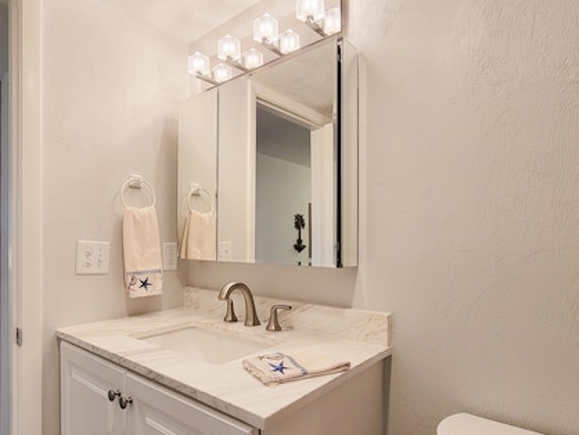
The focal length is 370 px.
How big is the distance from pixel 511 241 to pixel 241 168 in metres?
0.91

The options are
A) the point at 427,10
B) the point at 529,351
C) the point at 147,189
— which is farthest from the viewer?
the point at 147,189

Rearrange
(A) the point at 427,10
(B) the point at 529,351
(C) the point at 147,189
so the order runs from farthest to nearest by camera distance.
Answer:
(C) the point at 147,189 > (A) the point at 427,10 > (B) the point at 529,351

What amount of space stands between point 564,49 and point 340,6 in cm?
65

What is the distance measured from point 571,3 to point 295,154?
0.76m

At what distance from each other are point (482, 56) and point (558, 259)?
0.54 metres

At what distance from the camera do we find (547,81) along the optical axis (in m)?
0.93

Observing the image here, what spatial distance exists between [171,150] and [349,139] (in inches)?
32.3

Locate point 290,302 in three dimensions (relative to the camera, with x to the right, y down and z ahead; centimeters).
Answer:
(0, 31, 132)

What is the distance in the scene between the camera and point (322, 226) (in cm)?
120

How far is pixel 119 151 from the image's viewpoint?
55.3 inches

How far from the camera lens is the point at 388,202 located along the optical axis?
1.15 meters

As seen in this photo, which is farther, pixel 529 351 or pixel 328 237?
pixel 328 237

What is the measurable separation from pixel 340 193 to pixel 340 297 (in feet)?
1.13

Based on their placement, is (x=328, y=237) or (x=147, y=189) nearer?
(x=328, y=237)

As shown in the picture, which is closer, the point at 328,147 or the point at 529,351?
the point at 529,351

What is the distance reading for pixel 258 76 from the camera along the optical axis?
140 cm

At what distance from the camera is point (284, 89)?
134 centimetres

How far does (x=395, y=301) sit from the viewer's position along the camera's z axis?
3.68ft

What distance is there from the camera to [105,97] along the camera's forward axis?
1.37m

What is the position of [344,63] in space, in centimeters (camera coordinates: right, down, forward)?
(16, -48, 119)

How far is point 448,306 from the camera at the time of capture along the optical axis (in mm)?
1032

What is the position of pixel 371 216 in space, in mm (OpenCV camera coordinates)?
(249, 1, 1177)
